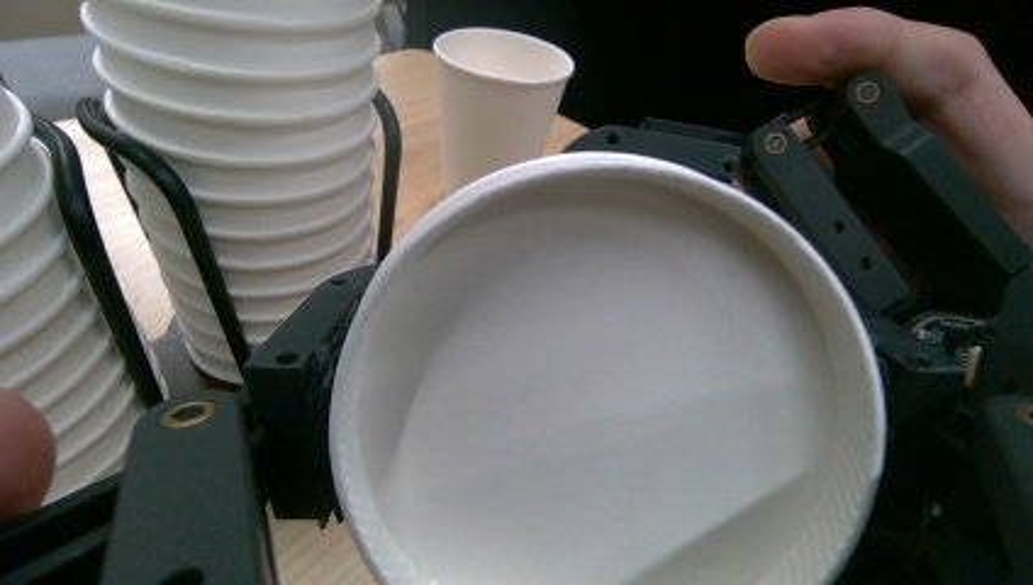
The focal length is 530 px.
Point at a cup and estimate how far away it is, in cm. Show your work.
Position in the image: (507, 127)
Edge pixels: (443, 111), (557, 105)
Size in pixels = √((557 − 443)² + (111 − 105)²) = 114 px
Physical size ≈ 7.2 cm
Depth = focal length × physical size ÷ size in pixels = 530 × 7.2 ÷ 114 = 33.5 cm
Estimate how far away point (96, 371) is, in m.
0.169
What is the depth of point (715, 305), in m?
0.074
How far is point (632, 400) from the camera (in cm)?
7.5
